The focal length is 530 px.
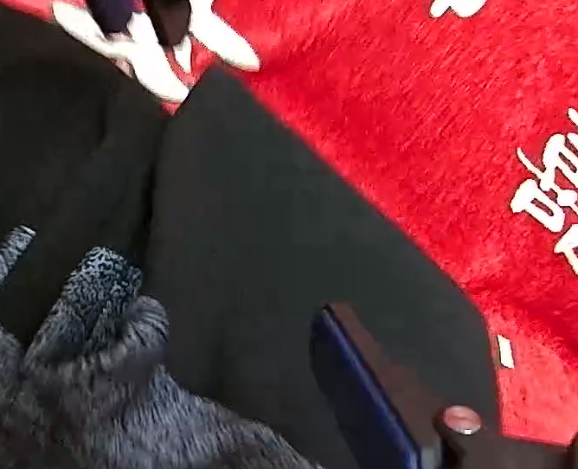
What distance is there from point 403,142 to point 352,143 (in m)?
0.049

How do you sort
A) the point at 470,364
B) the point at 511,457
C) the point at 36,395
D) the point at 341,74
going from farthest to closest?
the point at 341,74 → the point at 470,364 → the point at 36,395 → the point at 511,457

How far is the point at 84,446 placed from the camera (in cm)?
13.7

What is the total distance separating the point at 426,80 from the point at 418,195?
10.8 centimetres

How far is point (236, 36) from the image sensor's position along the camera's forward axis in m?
0.447

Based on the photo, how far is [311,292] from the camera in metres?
0.191

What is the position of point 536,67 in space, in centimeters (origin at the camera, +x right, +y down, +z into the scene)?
(26.6, -15.5, 49.0)

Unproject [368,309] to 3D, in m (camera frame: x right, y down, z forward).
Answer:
(0.031, 0.029, 0.204)

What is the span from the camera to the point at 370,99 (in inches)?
18.46

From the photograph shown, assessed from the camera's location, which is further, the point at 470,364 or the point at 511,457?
the point at 470,364

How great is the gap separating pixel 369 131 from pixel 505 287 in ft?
0.744

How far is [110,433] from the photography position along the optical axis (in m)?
0.139

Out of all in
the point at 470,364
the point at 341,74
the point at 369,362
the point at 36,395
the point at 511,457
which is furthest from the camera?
the point at 341,74

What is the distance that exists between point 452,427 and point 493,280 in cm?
49.0

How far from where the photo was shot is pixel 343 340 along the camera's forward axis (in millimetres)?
104

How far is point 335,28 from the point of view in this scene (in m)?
0.442

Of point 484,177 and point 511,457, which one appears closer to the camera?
point 511,457

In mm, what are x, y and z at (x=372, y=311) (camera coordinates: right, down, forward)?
(33, 29, 204)

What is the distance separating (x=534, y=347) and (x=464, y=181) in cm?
20.2

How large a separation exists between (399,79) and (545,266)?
0.844ft

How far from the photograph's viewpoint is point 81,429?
0.137 metres

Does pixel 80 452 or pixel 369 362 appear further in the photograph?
pixel 80 452

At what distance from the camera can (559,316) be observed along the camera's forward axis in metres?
0.552
